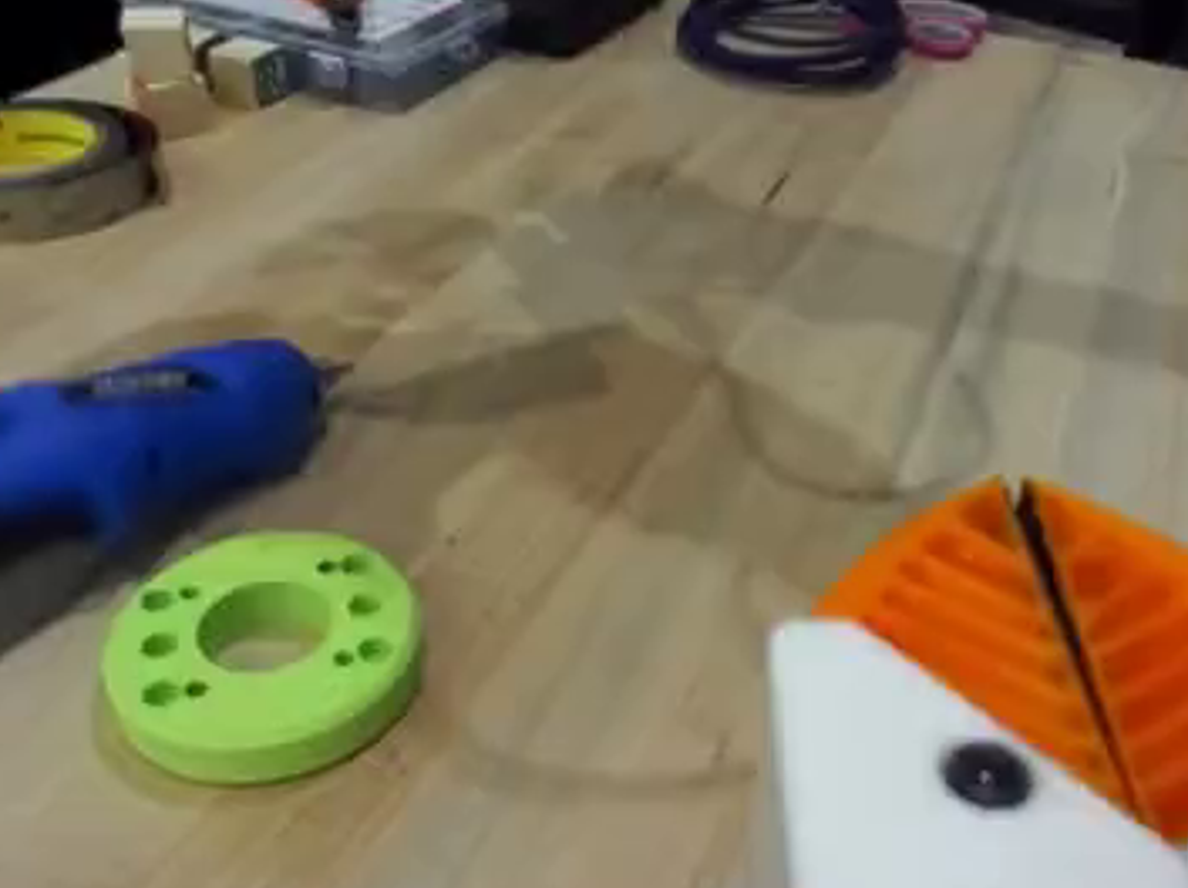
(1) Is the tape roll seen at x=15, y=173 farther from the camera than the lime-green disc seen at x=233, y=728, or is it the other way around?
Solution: The tape roll is the more distant one.
